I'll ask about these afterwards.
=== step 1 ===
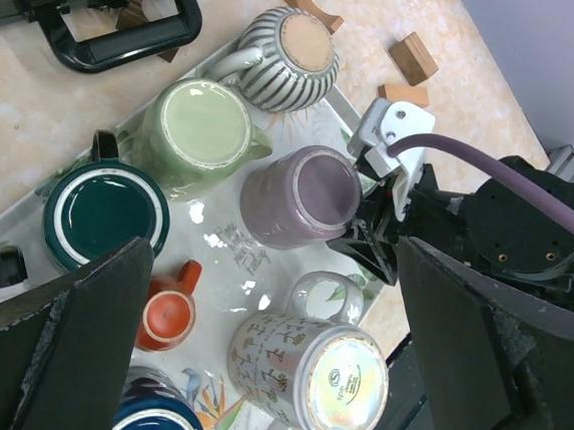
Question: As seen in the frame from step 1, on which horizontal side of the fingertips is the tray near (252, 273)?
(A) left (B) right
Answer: A

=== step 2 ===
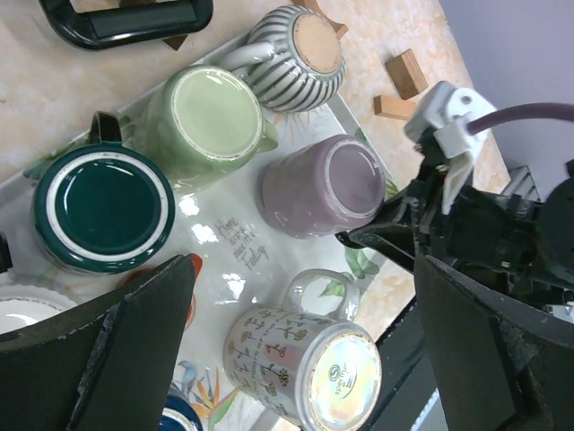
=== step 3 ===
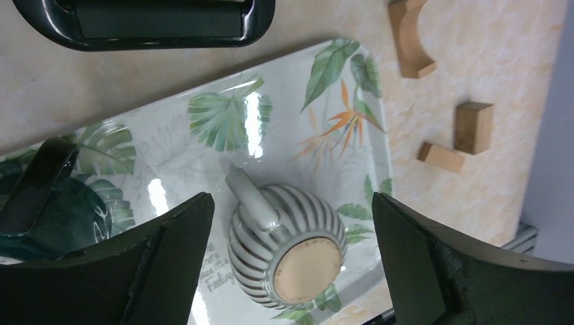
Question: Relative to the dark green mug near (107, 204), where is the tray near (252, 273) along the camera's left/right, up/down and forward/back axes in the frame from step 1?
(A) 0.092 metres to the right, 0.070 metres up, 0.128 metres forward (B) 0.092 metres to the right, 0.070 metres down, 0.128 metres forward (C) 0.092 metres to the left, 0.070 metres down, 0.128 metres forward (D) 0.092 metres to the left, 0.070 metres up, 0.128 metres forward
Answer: B

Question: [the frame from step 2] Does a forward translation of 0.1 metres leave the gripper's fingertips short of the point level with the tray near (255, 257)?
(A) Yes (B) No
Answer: A

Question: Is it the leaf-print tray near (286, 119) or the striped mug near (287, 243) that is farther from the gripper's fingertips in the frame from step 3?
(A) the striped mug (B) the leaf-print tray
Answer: B

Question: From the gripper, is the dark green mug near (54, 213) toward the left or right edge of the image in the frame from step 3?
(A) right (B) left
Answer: B

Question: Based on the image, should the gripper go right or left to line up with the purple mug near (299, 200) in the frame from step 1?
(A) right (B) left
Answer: A

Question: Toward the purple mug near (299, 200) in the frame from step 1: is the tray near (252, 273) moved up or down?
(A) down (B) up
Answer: B

